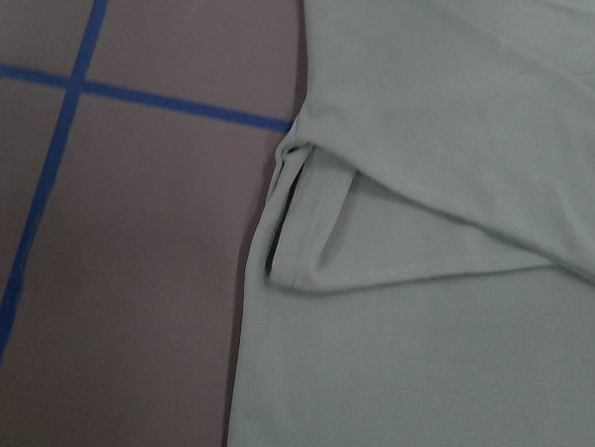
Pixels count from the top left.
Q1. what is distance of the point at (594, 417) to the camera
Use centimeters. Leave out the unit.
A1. 32.0

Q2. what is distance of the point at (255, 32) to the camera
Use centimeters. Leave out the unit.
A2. 34.9

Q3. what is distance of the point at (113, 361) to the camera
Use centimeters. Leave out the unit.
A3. 28.1

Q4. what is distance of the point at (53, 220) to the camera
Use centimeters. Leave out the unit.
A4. 29.4

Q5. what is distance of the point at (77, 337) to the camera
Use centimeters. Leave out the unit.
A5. 28.1

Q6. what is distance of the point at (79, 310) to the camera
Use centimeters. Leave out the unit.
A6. 28.4

